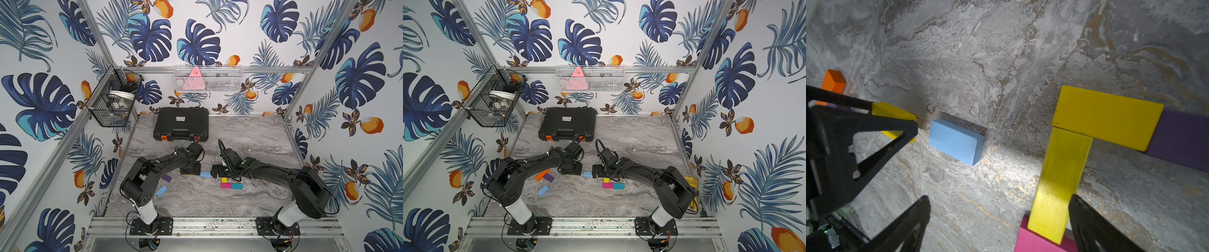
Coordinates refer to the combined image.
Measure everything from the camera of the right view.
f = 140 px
end effector tip to the long yellow block near <1059, 183> distance	0.051 m.
